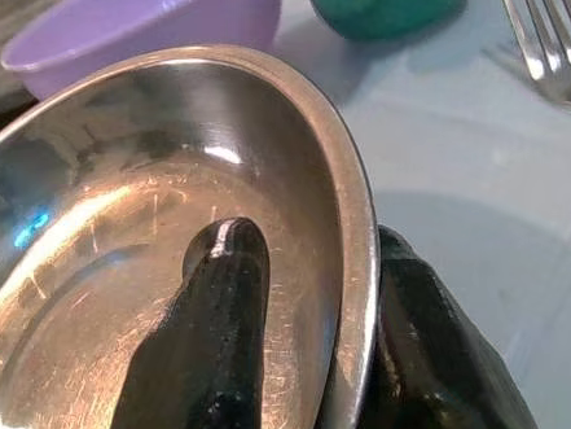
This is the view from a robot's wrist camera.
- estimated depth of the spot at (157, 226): 0.16 meters
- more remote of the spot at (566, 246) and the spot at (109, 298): The spot at (109, 298)
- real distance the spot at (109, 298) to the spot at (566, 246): 0.12 meters
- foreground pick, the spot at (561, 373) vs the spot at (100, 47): The spot at (561, 373)
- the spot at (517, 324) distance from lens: 0.12 meters
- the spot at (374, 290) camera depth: 0.07 meters
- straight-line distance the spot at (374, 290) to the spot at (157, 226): 0.10 meters
